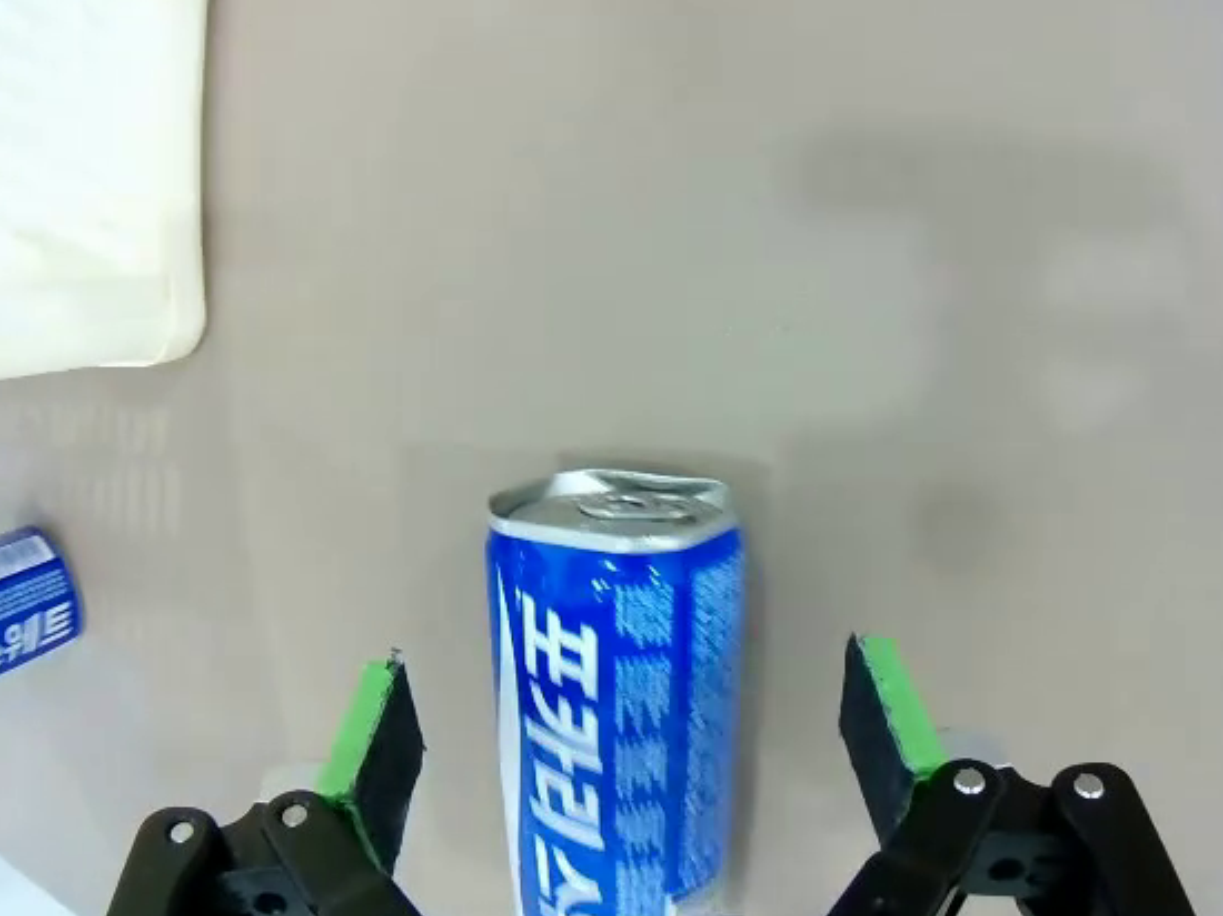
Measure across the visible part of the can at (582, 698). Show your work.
Real size ≈ 4.9 cm
Edge pixels: (496, 698), (737, 698)
Size in the image = 737 - 496 = 241 px
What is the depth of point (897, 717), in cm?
10.6
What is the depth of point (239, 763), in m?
0.250
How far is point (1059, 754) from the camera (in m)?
0.168
